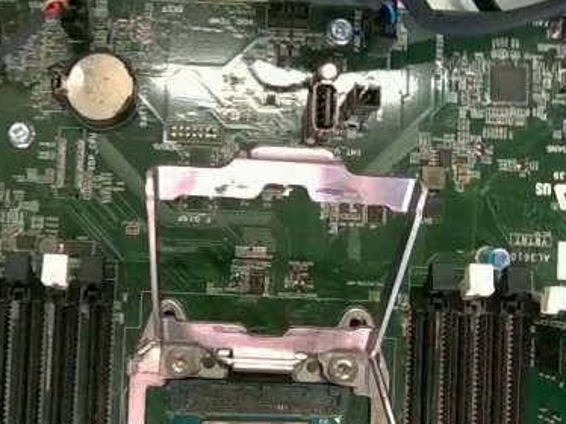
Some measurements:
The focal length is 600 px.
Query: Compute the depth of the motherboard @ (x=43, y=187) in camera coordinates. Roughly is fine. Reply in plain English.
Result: About 17cm.
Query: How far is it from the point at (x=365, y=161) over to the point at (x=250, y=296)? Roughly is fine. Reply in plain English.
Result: My estimate is 5cm.
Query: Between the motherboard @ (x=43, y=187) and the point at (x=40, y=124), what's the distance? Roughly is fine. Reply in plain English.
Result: 2cm
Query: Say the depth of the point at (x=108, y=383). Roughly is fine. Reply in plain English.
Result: Somewhere near 17cm.
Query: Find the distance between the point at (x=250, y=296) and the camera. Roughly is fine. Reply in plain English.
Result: I'd estimate 18cm.
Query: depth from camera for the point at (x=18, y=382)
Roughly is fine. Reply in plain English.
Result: The depth is 16cm.
